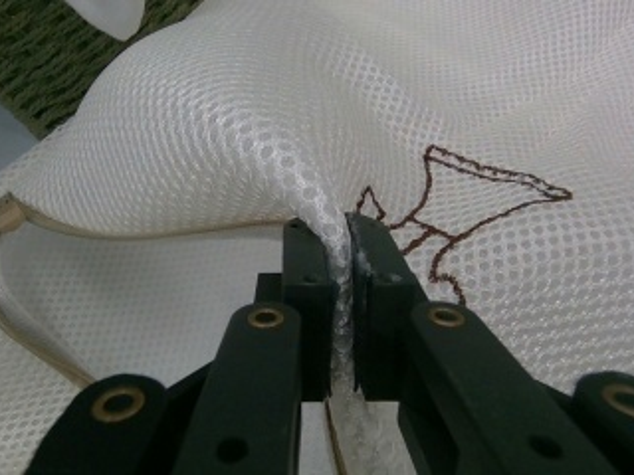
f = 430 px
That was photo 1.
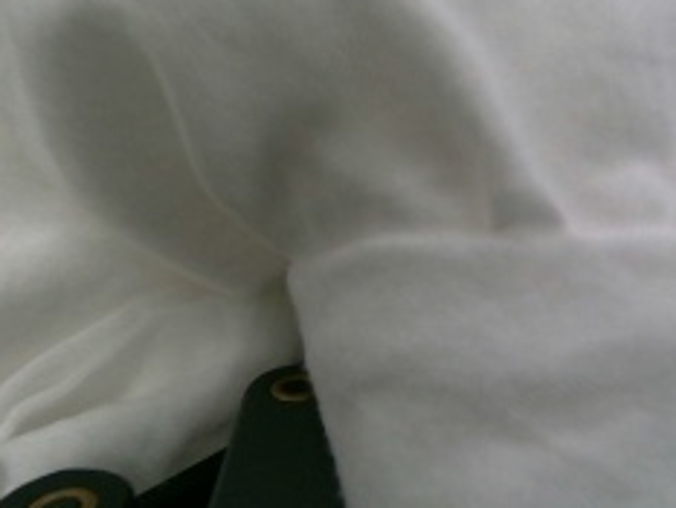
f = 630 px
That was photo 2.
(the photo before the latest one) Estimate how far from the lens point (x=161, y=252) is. 16.5 centimeters or so.
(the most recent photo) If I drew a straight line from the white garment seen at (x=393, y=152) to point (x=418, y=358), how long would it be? They're about 2.3 centimeters apart.
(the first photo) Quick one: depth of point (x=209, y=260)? That's 16.2 centimeters.
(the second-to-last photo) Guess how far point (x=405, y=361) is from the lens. That's 8.0 centimeters.
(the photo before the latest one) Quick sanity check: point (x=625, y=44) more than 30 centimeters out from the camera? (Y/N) N
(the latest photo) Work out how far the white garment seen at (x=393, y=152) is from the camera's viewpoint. Maybe 6.9 centimeters.
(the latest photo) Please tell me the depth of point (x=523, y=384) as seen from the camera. About 5.8 centimeters from the camera.
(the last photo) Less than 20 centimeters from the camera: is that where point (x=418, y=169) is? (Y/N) Y
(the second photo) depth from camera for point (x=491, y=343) Roughly 5.9 centimeters from the viewpoint.
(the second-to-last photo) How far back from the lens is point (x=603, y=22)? Its depth is about 22.5 centimeters.
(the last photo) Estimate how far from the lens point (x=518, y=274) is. Somewhere near 6.1 centimeters.
